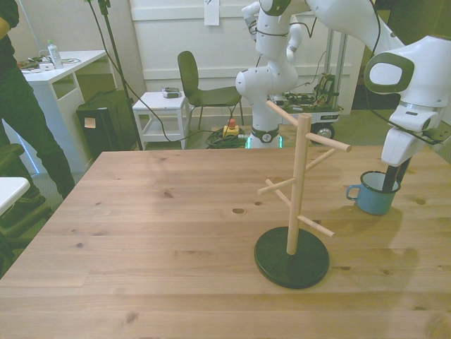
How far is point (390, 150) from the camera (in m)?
0.577
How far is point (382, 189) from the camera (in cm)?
66.6
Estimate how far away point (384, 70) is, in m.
0.594
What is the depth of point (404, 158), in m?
0.593
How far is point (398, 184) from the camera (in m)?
0.705
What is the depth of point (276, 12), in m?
0.785
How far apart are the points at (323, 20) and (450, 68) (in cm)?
31.6
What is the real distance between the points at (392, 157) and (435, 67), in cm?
18.8
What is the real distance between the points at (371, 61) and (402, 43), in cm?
13.7
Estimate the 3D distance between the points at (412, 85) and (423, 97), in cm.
3.5
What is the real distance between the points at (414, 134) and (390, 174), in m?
0.119
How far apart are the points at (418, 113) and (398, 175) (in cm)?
19.2
